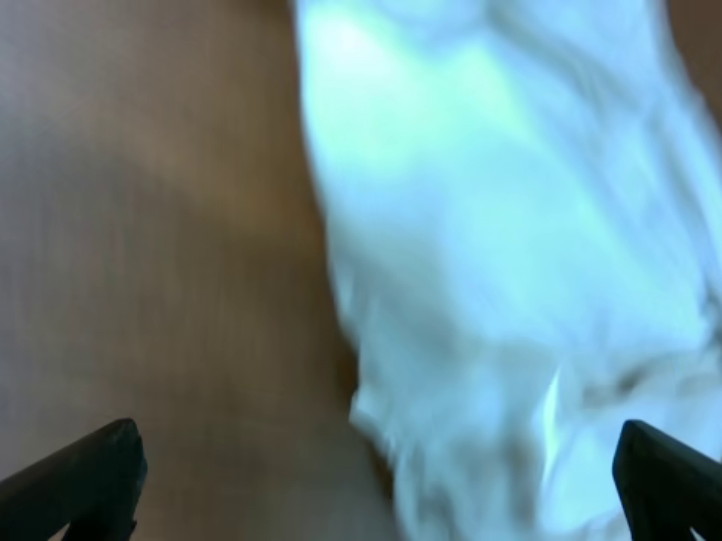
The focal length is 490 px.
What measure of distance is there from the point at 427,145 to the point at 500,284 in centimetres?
7.2

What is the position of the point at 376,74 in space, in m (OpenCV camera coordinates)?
(0.006, -0.076, 0.190)

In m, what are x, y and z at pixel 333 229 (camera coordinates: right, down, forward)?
(-0.011, -0.016, 0.190)

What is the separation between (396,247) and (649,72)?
0.531 feet

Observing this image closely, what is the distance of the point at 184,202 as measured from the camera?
0.17 meters

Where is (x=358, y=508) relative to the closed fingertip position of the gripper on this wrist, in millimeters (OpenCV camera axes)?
(-4, 68, 114)

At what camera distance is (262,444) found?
19.0 cm

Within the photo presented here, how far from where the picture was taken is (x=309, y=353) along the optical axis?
192 mm

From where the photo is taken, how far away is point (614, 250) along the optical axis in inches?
9.57

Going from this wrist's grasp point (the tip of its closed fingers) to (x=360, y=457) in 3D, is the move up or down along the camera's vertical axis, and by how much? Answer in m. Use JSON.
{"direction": "down", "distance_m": 0.045}

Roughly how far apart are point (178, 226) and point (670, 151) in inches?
9.60

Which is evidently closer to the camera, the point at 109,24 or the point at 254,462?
the point at 109,24

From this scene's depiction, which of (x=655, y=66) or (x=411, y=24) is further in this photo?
(x=655, y=66)

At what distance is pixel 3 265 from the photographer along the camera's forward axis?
153 millimetres

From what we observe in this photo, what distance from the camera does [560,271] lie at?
0.767ft

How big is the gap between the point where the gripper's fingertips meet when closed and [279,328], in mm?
99

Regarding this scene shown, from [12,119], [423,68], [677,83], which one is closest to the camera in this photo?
[12,119]

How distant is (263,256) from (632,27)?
0.21 metres

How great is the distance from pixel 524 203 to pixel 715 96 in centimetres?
14.0

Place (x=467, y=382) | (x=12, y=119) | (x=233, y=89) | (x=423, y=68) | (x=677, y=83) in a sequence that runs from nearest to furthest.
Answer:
(x=12, y=119) → (x=233, y=89) → (x=423, y=68) → (x=467, y=382) → (x=677, y=83)

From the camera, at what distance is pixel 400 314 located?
0.671ft

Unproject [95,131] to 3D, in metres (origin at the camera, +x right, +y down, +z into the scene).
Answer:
(-0.084, -0.044, 0.157)

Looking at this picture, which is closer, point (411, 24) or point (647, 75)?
point (411, 24)

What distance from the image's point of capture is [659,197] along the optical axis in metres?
0.25

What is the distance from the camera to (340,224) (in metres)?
0.19

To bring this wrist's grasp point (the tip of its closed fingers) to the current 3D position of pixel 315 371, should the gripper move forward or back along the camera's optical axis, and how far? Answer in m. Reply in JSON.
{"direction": "forward", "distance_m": 0.099}

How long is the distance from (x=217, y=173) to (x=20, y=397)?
0.10 m
